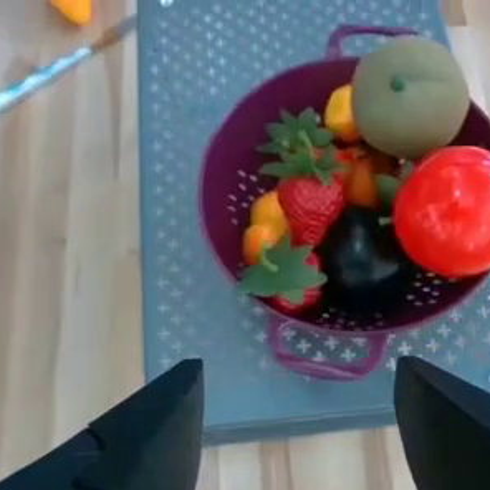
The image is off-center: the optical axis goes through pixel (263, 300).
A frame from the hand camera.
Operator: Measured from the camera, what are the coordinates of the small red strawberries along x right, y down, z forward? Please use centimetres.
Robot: (2.1, -3.7, 23.9)
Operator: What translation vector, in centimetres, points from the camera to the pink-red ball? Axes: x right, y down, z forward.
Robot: (8.0, -3.4, 21.8)
